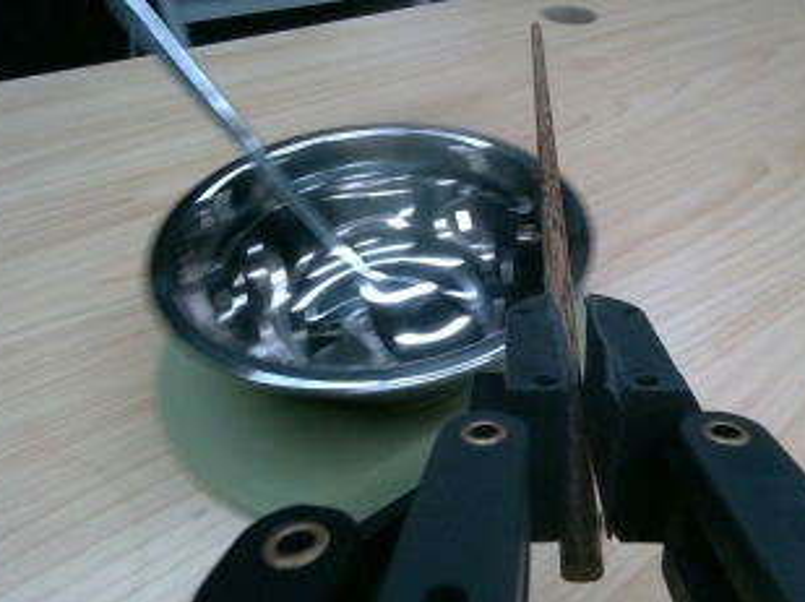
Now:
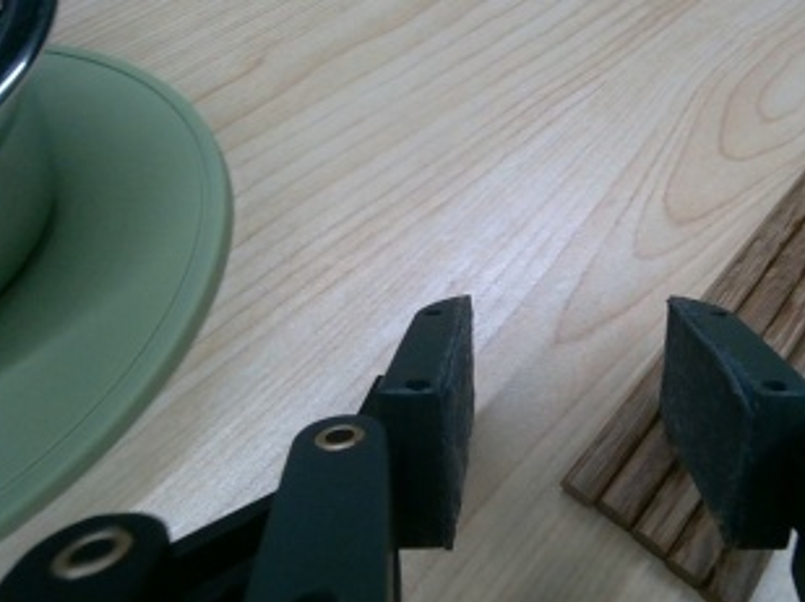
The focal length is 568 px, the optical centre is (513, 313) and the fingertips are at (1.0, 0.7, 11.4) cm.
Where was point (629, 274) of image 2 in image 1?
out of view
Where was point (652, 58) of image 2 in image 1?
out of view
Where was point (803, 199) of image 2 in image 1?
out of view
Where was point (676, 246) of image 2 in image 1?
out of view
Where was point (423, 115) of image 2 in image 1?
[707, 289]
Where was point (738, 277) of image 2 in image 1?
out of view
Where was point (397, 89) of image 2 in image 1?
[686, 270]
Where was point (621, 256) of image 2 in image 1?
out of view
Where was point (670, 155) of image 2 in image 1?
out of view
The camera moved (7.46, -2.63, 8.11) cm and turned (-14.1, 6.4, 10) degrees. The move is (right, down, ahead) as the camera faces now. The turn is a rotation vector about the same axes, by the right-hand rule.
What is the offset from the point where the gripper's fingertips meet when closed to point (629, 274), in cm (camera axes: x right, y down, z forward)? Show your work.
In image 1: out of view, so can't triangulate
Depth ≈ 13.5 cm
Right of the camera = (x - centre x) * depth / focal length = (629 - 513) * 13.5 / 568 = 2.8 cm
Down from the camera = (y - centre y) * depth / focal length = (274 - 313) * 13.5 / 568 = -0.9 cm
From the fingertips = (right, down, depth) - fingertips = (2.8, -0.9, 13.5) - (1.0, 0.7, 11.4) = (1.8, -1.6, 2.1) cm
Is that point where the fingertips would close? no
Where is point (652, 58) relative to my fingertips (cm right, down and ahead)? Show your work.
In image 1: out of view, so can't triangulate
Depth ≈ 17.8 cm
Right of the camera = (x - centre x) * depth / focal length = (652 - 513) * 17.8 / 568 = 4.4 cm
Down from the camera = (y - centre y) * depth / focal length = (58 - 313) * 17.8 / 568 = -8.0 cm
From the fingertips = (right, down, depth) - fingertips = (4.4, -8.0, 17.8) - (1.0, 0.7, 11.4) = (3.4, -8.7, 6.4) cm
Is that point where the fingertips would close? no
